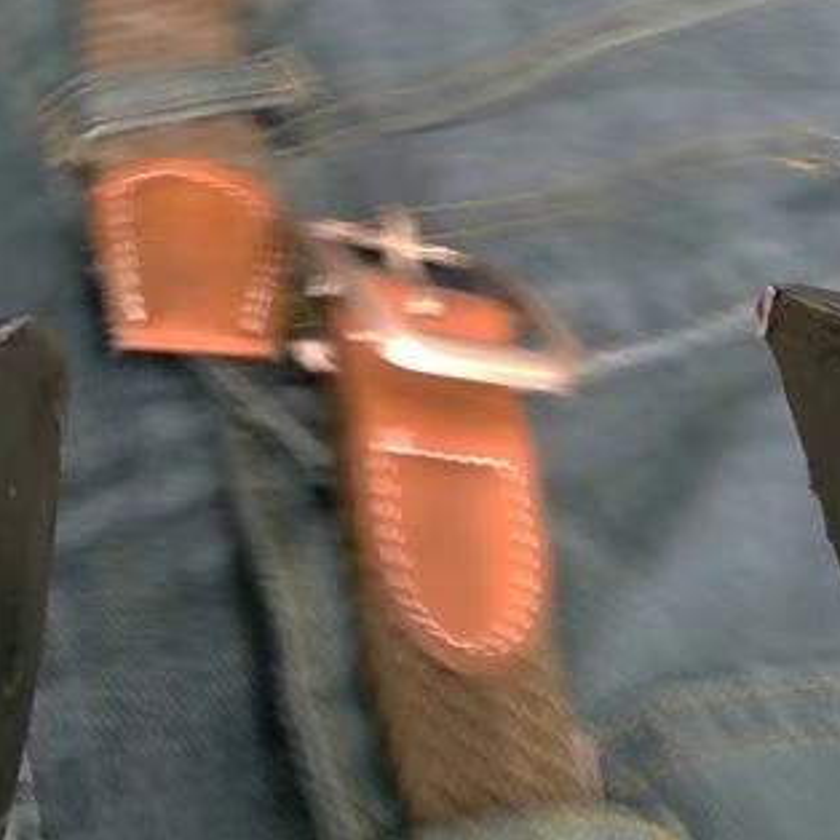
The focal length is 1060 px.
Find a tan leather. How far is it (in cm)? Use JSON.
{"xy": [185, 226], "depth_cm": 17.2}
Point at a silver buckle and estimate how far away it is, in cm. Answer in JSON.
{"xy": [536, 367], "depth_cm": 16.8}
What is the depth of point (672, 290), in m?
0.206
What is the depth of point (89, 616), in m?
0.141
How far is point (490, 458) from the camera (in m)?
0.158
